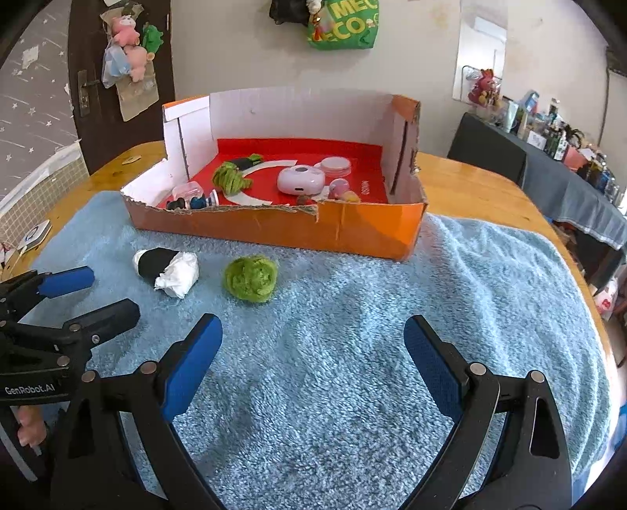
[request] How much jaw opening does the green fuzzy ball at x=249, y=277 require, in centimetres? Leave out the unit.
[reply] 3.4
[request] Checking: how far is the orange box at x=384, y=231 from my camera right now, in centimetres? Leave out the unit.
[reply] 15.9
[request] What's the z-distance of the green fuzzy ball at x=249, y=277 from the camera, in centimetres? Leave out the unit.
[reply] 14.3
